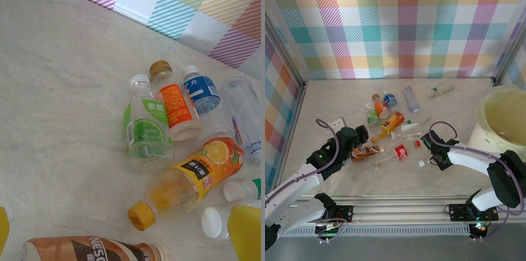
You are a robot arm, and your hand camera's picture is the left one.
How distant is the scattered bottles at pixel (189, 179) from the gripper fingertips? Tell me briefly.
Roughly 0.205 metres.
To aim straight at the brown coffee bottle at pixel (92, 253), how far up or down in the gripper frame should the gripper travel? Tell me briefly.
0.119 metres down relative to the gripper axis.
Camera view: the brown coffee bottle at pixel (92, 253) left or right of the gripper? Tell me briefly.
Left, no doubt.
